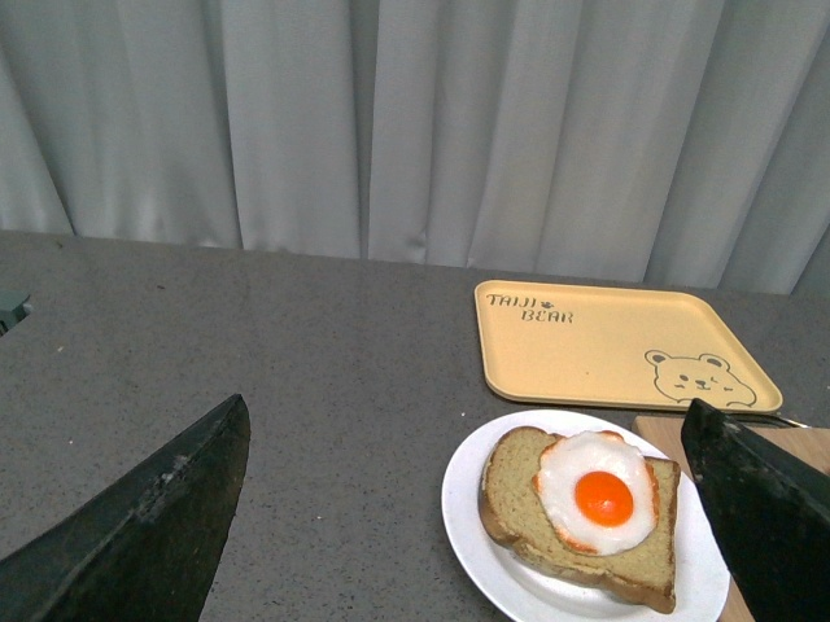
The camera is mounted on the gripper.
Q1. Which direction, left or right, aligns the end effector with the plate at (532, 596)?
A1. right

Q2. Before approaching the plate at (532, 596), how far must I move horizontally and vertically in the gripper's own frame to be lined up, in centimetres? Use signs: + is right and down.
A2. 6.6, 25.4

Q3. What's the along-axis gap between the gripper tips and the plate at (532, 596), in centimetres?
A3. 11.8

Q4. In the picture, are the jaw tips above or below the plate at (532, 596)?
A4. above

